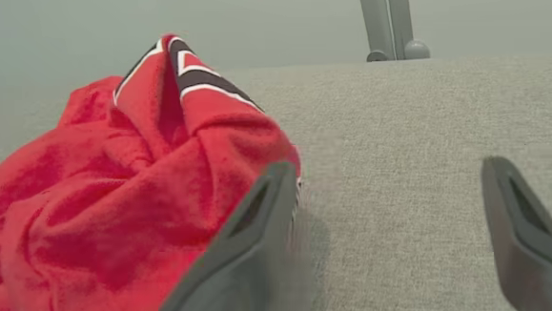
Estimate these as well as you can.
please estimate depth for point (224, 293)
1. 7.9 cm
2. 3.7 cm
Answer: 1. 7.9 cm
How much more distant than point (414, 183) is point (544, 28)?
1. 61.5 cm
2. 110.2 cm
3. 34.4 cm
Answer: 3. 34.4 cm
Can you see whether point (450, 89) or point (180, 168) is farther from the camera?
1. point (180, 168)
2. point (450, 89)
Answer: 2. point (450, 89)
